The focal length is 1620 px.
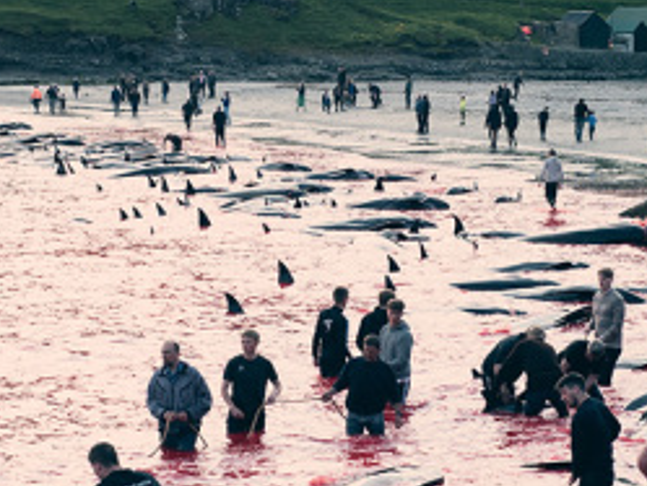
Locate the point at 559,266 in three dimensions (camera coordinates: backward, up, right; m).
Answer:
(-32.61, -0.47, 4.76)

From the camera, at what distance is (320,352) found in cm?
2247

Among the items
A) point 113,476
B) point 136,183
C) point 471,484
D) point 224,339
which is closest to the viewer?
point 113,476

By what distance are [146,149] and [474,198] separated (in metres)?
20.2

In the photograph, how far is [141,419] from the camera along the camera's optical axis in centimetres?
2159

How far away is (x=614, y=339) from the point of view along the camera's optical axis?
21.7 m

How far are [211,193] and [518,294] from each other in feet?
65.7

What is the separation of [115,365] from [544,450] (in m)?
8.49

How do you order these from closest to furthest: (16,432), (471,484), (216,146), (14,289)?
(471,484)
(16,432)
(14,289)
(216,146)

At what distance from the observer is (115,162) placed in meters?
59.3

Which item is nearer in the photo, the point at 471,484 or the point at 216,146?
the point at 471,484

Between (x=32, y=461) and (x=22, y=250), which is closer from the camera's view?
(x=32, y=461)

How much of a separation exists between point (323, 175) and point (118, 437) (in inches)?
1250

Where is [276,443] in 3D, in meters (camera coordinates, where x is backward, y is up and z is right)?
(-19.95, -2.46, -0.58)

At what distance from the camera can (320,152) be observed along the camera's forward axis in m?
63.3

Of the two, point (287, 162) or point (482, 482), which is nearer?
point (482, 482)

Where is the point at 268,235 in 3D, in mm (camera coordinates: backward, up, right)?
(-40251, 195, -1358)

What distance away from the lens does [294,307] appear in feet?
98.1

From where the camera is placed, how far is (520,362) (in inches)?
811

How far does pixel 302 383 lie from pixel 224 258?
13.2 meters

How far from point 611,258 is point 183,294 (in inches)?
377

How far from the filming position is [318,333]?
22618mm

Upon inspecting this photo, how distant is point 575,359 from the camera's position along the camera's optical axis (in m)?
19.2
